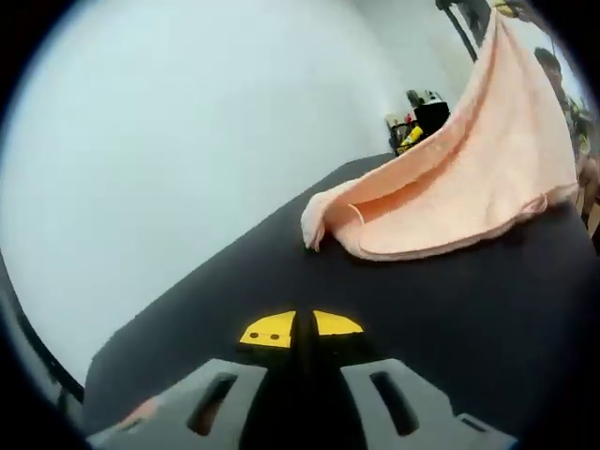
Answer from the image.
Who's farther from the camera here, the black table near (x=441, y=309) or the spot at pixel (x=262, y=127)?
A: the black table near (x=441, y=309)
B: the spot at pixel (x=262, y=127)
B

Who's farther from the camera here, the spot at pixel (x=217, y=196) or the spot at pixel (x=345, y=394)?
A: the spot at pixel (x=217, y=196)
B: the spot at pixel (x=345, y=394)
A

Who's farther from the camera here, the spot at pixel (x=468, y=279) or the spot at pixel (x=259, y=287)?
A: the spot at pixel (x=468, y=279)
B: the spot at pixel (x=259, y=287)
B

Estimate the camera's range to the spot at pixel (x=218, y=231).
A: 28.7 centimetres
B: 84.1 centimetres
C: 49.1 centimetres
C

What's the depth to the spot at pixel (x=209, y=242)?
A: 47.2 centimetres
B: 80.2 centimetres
A

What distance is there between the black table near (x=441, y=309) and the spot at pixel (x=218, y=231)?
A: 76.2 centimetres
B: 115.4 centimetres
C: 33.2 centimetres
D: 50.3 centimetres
D

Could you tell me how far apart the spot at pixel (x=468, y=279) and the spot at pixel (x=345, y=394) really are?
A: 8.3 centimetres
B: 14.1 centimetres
B

